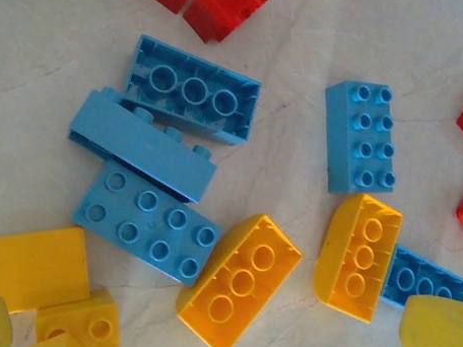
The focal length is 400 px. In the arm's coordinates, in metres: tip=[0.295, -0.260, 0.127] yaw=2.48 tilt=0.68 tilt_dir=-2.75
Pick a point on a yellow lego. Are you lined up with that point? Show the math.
Yellow lego: pixel (254, 257)
Spot straight below the gripper: (121, 265)
Error right in the image ≈ 0.062 m
Error up in the image ≈ 0.003 m
Image right, in the arm's axes = (cos(yaw), sin(yaw)) = (cos(2.48), sin(2.48)) = (-0.789, 0.614)
Image up, in the arm's axes = (-sin(yaw), cos(yaw)) = (-0.614, -0.789)
Move = error right · image right + error up · image up = 0.062 · (-0.789, 0.614) + 0.003 · (-0.614, -0.789) = (-0.051, 0.036) m
Goal = tip + move = (0.295, -0.260) + (-0.051, 0.036) = (0.244, -0.224) m
Distance to move = √((-0.051)² + 0.036²) = 0.062 m
Lined up (within 0.02 m)? 0.062 ≥ 0.02, so no
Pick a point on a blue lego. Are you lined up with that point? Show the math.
Blue lego: pixel (193, 94)
Spot straight below the gripper: (121, 265)
Error right in the image ≈ 0.029 m
Error up in the image ≈ 0.081 m
Image right, in the arm's axes = (cos(yaw), sin(yaw)) = (cos(2.48), sin(2.48)) = (-0.789, 0.614)
Image up, in the arm's axes = (-sin(yaw), cos(yaw)) = (-0.614, -0.789)
Move = error right · image right + error up · image up = 0.029 · (-0.789, 0.614) + 0.081 · (-0.614, -0.789) = (-0.073, -0.046) m
Goal = tip + move = (0.295, -0.260) + (-0.073, -0.046) = (0.222, -0.306) m
Distance to move = √((-0.073)² + (-0.046)²) = 0.086 m
Lined up (within 0.02 m)? 0.086 ≥ 0.02, so no
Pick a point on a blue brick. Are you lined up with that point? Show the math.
Blue brick: pixel (357, 110)
Spot straight below the gripper: (121, 265)
Error right in the image ≈ 0.126 m
Error up in the image ≈ 0.082 m
Image right, in the arm's axes = (cos(yaw), sin(yaw)) = (cos(2.48), sin(2.48)) = (-0.789, 0.614)
Image up, in the arm's axes = (-sin(yaw), cos(yaw)) = (-0.614, -0.789)
Move = error right · image right + error up · image up = 0.126 · (-0.789, 0.614) + 0.082 · (-0.614, -0.789) = (-0.150, 0.013) m
Goal = tip + move = (0.295, -0.260) + (-0.150, 0.013) = (0.145, -0.247) m
Distance to move = √((-0.150)² + 0.013²) = 0.151 m
Lined up (within 0.02 m)? 0.151 ≥ 0.02, so no
